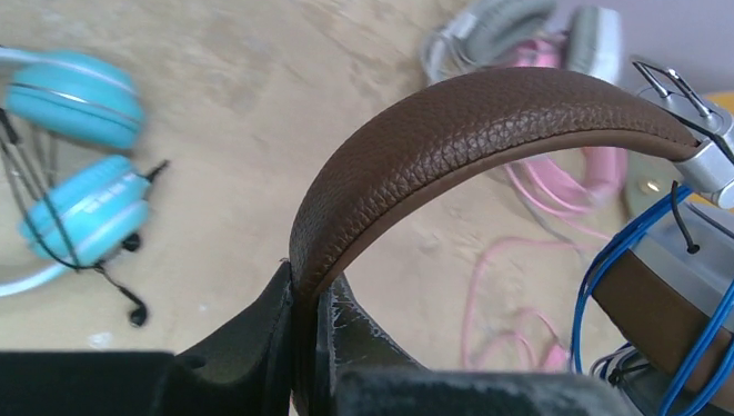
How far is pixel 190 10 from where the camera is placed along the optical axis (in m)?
0.420

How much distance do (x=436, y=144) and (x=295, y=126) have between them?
1.273 ft

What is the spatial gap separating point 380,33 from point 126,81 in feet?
0.953

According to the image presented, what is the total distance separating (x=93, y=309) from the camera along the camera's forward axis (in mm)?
375

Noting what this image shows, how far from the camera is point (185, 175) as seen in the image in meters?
0.416

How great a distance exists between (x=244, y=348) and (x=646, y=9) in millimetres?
712

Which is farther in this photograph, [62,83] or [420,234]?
[420,234]

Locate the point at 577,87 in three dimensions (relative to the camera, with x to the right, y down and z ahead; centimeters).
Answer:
(4.7, -2.7, 10.7)

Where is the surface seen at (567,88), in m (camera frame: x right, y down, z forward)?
(0.044, -0.026, 0.107)

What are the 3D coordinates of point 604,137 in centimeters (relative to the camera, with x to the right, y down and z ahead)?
(5.2, -1.6, 10.7)

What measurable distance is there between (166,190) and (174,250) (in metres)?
0.053

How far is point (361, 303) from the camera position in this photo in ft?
1.671

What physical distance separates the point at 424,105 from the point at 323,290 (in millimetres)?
49

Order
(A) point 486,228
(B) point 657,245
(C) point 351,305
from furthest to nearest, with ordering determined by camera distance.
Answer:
(A) point 486,228
(B) point 657,245
(C) point 351,305

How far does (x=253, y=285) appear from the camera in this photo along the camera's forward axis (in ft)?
1.468

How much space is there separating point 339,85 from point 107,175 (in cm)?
25.9

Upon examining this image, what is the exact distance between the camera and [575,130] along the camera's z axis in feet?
0.339

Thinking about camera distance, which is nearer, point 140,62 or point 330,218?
point 330,218

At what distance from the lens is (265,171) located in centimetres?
45.6

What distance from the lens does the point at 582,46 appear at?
48.7 cm

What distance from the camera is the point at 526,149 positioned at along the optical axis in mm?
102

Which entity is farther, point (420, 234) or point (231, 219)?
point (420, 234)

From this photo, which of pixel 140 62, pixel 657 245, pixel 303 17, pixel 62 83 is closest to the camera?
pixel 657 245
